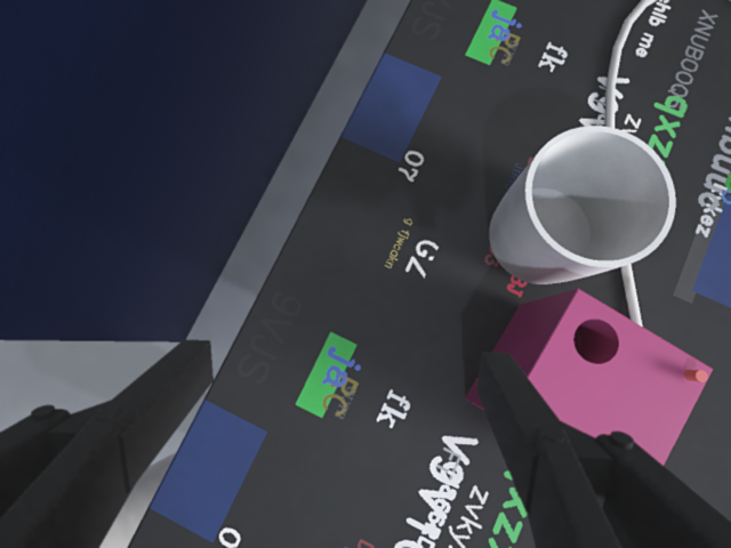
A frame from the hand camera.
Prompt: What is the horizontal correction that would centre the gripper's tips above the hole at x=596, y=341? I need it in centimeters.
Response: 11.0cm.

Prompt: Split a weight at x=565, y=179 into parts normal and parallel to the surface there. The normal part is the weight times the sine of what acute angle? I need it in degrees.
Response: 3°.

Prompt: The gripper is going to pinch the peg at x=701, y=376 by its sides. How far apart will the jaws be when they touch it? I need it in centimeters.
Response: 0.5cm.

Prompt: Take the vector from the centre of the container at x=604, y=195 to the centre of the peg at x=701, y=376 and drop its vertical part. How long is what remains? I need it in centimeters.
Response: 8.9cm.

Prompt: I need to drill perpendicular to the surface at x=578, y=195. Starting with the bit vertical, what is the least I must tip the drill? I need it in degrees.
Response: 85°.

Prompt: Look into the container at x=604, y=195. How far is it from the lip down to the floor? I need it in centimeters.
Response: 7.1cm.

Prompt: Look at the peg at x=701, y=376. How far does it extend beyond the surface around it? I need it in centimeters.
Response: 0.7cm.

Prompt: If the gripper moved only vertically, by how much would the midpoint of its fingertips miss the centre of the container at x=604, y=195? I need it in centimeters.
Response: 14.1cm.

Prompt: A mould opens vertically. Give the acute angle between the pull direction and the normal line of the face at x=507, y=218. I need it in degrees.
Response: 89°.

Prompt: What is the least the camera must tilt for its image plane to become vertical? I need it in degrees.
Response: 81°.

